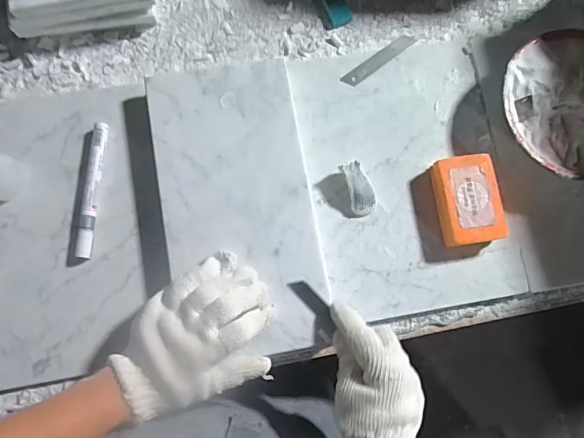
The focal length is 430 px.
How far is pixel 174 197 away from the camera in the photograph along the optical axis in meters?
0.44

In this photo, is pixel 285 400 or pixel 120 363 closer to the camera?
pixel 120 363

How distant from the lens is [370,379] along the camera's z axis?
36.9 centimetres

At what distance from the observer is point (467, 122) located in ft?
1.65

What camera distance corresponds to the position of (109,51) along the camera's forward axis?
1.670 feet

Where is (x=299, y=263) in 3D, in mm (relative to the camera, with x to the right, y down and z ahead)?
(7, 44, 430)

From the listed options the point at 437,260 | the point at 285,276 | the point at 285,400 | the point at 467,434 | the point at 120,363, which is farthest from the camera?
the point at 467,434

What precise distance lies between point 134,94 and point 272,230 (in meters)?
0.23

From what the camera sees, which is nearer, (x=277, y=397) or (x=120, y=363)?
(x=120, y=363)

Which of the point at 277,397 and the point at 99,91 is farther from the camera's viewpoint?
the point at 277,397

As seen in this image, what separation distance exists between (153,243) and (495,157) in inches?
15.33

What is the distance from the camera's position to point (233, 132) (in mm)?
456

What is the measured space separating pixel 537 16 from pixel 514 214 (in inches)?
10.47

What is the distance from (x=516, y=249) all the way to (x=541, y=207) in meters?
0.06

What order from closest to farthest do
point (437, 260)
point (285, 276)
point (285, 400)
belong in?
point (285, 276) < point (437, 260) < point (285, 400)

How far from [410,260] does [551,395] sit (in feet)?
3.62

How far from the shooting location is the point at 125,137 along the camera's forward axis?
48.1cm

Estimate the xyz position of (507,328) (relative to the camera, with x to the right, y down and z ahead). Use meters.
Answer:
(0.638, 0.325, 1.282)

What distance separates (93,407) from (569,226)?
518 millimetres

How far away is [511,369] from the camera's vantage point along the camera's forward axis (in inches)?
50.00

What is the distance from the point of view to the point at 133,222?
0.46 m

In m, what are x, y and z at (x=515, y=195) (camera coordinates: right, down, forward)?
(0.253, -0.026, 0.490)

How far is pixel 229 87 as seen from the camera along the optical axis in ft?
1.53
